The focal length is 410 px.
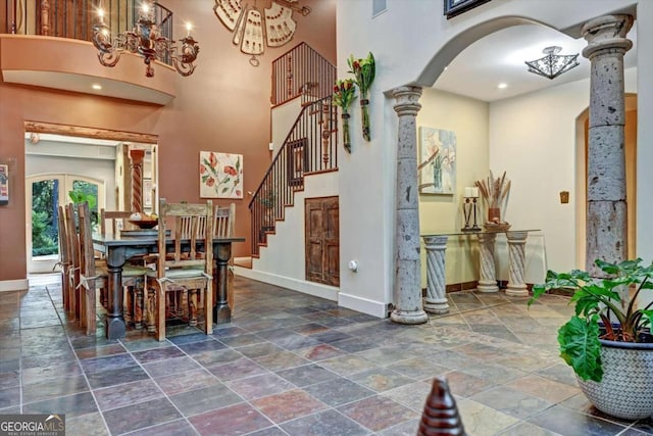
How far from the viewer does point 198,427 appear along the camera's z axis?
2.02 m

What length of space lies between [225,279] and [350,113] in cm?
226

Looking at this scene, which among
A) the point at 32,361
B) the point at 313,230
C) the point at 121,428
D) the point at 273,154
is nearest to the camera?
the point at 121,428

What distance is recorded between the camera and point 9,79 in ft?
19.7

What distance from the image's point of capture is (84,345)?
131 inches

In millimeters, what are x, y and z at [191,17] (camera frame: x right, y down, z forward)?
(-2621, -3877, 7934)

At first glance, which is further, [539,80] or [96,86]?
[96,86]

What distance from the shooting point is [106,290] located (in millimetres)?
4172

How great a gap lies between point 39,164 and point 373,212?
820 centimetres

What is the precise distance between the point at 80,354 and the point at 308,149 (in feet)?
13.3

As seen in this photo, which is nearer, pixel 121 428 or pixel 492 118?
pixel 121 428

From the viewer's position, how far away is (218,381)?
2.61 metres

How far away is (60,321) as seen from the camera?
4145 mm

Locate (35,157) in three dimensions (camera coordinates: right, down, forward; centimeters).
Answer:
(-628, -130, 882)

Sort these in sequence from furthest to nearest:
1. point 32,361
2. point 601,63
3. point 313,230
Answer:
point 313,230
point 32,361
point 601,63

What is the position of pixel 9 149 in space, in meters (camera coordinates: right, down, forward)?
(-4.76, -1.03, 6.15)

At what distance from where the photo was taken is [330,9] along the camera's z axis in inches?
380

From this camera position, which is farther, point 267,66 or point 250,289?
point 267,66

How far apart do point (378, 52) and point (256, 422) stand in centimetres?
365

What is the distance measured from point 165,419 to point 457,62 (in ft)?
14.1

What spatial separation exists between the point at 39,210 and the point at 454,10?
9392 millimetres

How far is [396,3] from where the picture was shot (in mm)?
4086

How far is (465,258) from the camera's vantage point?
5.75m
